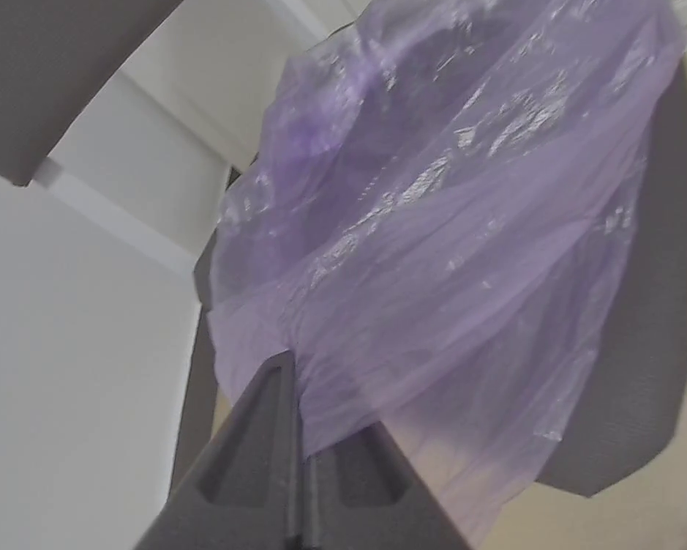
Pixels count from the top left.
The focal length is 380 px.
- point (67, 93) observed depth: 0.232 m
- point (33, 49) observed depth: 0.199 m
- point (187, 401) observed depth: 0.799 m
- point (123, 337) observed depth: 0.700 m
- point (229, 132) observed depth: 0.689 m
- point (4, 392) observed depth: 0.478 m
